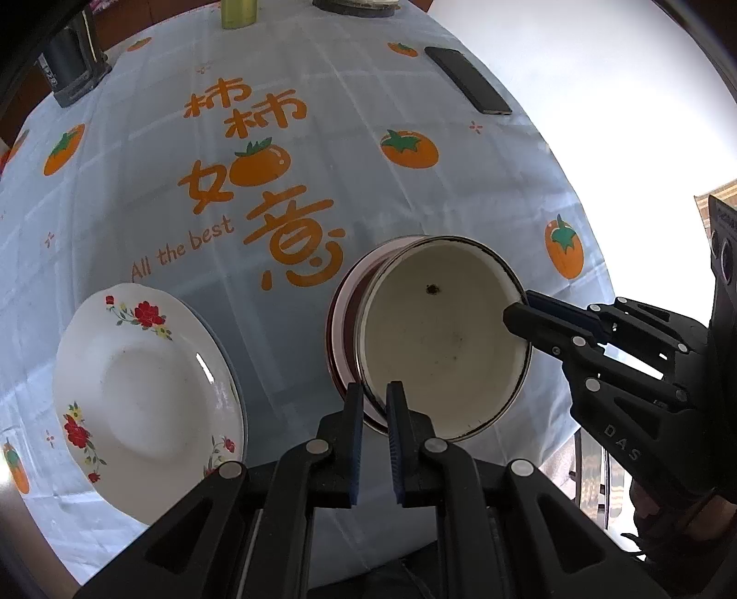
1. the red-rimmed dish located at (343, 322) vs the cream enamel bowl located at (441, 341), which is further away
Looks like the cream enamel bowl.
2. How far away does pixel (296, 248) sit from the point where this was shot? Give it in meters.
I'd estimate 0.213 meters.
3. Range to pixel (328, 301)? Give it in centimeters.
Estimated at 21.4 centimeters.
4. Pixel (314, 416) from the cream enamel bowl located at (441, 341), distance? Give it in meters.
Straight line: 0.109 meters.
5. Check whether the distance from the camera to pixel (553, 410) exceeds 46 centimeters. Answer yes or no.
no
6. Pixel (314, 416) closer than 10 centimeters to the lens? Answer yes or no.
no
